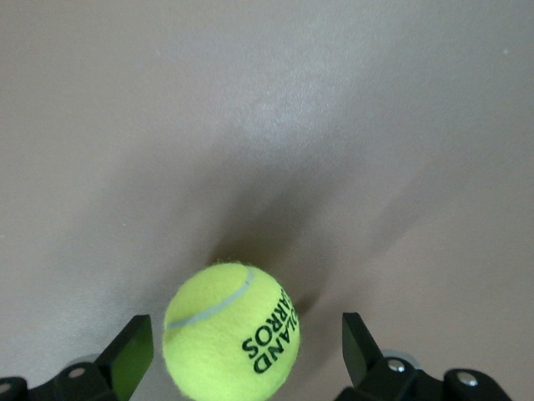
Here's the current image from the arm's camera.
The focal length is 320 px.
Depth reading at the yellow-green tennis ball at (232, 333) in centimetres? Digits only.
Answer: 14.5
